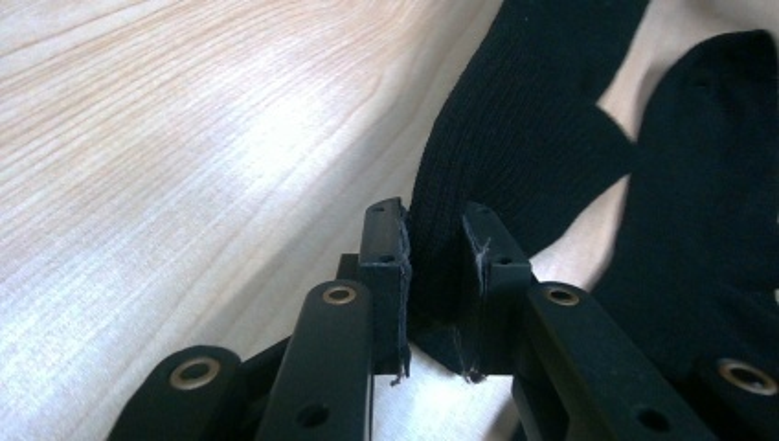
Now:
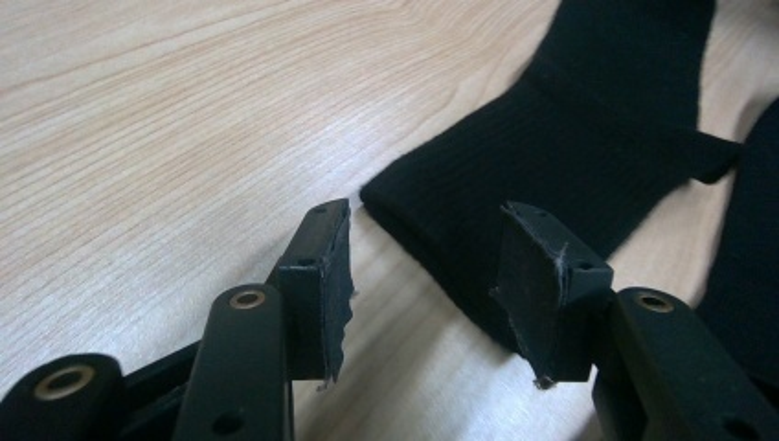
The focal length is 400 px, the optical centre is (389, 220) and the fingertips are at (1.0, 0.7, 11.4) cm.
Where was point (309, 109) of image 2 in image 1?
[231, 110]
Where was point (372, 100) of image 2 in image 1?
[297, 94]
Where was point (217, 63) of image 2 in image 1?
[120, 63]
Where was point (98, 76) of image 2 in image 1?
out of view
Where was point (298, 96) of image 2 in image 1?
[217, 96]
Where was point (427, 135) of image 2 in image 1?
[357, 128]
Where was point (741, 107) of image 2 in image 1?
[641, 75]
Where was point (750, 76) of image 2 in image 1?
[649, 44]
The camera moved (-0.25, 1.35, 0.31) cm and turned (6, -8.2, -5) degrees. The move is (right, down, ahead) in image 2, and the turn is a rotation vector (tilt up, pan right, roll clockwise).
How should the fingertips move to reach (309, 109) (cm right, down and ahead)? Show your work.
Same point in image 1: (231, 110)
Lens distortion: small
Without the rotation = (231, 110) rotated by (-6, 8.2, 5) degrees = (304, 148)
Disparity in y = 148 − 109 = 39 px
Pixels from centre = 148 − 220 = -72 px
Depth = (focal length × move down − pixels from centre × move ahead) ÷ disparity = (400 × 1.35 − (-72) × 0.31) ÷ 39 = (540 − (-22.32)) ÷ 39 = 562.32 ÷ 39 = 14.4 cm
Right of the camera = (x − centre x) × depth ÷ focal length = (309 − 389) × 14.4 ÷ 400 = -2.9 cm
Down from the camera = (y − centre y) × depth ÷ focal length = (109 − 220) × 14.4 ÷ 400 = -4.0 cm
From the fingertips = (right, down, depth) − fingertips = (-2.9, -4.0, 14.4) − (1.0, 0.7, 11.4) = (-3.9, -4.7, 3.0) cm
Between the fingers? no
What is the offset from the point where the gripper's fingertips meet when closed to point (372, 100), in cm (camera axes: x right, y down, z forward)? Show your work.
Same point in image 1: (297, 94)
Lens distortion: small
Without the rotation = (297, 94) rotated by (-6, 8.2, 5) degrees = (366, 136)
Disparity in y = 136 − 100 = 36 px
Pixels from centre = 136 − 220 = -84 px
Depth = (focal length × move down − pixels from centre × move ahead) ÷ disparity = (400 × 1.35 − (-84) × 0.31) ÷ 36 = (540 − (-26.04)) ÷ 36 = 566.04 ÷ 36 = 15.7 cm
Right of the camera = (x − centre x) × depth ÷ focal length = (372 − 389) × 15.7 ÷ 400 = -0.7 cm
Down from the camera = (y − centre y) × depth ÷ focal length = (100 − 220) × 15.7 ÷ 400 = -4.7 cm
From the fingertips = (right, down, depth) − fingertips = (-0.7, -4.7, 15.7) − (1.0, 0.7, 11.4) = (-1.7, -5.4, 4.3) cm
Between the fingers? no
